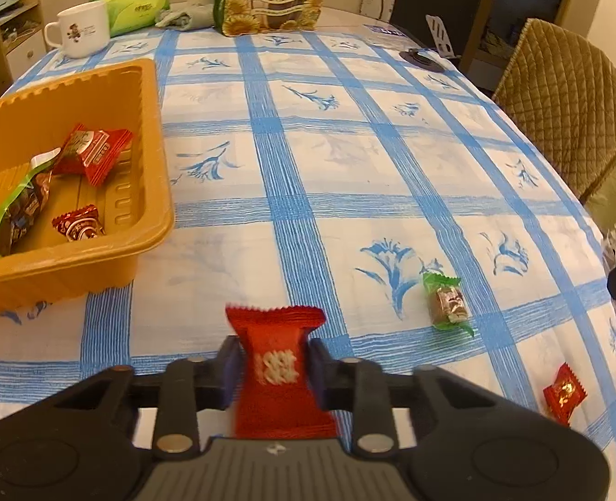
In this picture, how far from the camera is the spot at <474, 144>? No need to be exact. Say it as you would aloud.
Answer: thirty-seven centimetres
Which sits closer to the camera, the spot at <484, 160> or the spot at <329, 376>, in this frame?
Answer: the spot at <329, 376>
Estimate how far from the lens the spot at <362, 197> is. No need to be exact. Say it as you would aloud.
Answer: twenty-six centimetres
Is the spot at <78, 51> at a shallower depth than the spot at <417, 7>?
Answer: yes
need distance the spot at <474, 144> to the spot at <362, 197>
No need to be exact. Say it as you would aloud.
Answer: twenty-one centimetres
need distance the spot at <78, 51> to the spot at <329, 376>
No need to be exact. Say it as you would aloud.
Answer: fifty-seven centimetres
